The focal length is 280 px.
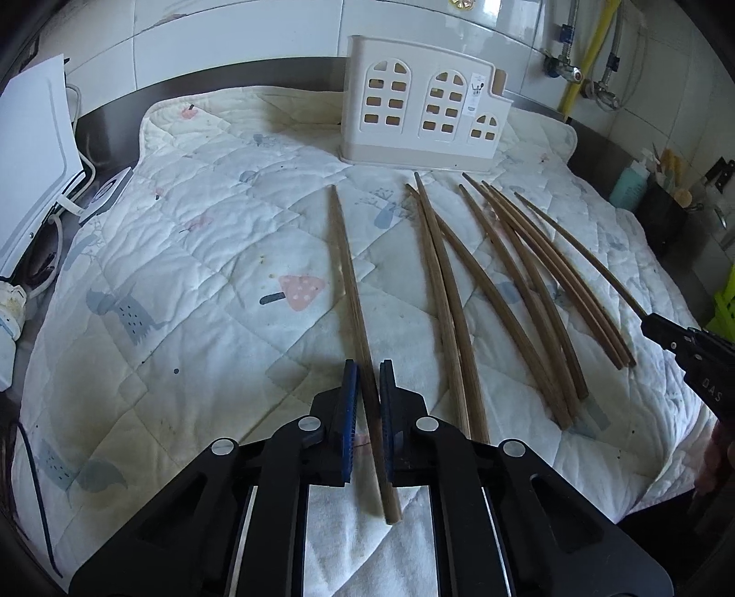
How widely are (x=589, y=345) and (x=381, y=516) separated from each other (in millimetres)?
179

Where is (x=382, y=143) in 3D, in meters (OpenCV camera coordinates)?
(0.014, -0.161, 0.268)

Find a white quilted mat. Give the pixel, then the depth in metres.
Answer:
(193, 257), 0.167 metres

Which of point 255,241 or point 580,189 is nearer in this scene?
point 255,241

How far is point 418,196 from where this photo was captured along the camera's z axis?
241 millimetres

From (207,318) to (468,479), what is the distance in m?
0.145

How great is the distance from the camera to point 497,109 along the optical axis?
24.9cm

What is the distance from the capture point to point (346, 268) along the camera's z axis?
0.171m

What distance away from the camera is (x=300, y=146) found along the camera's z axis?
0.301 m

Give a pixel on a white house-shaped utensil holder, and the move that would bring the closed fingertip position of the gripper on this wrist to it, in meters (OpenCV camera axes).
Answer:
(423, 106), offset (0.055, -0.229, 0.107)

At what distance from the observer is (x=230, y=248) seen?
0.578 ft

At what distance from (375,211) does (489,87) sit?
20.0 cm

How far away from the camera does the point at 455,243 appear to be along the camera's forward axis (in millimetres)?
202

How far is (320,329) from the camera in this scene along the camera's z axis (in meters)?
0.146

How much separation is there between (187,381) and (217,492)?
90 millimetres

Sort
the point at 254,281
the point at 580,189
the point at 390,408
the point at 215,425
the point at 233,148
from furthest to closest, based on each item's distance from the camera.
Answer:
the point at 580,189 → the point at 233,148 → the point at 254,281 → the point at 215,425 → the point at 390,408

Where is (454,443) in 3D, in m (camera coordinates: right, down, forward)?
(0.022, 0.038, 0.064)

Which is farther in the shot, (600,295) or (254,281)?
(600,295)

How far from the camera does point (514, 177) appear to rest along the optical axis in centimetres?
33.2
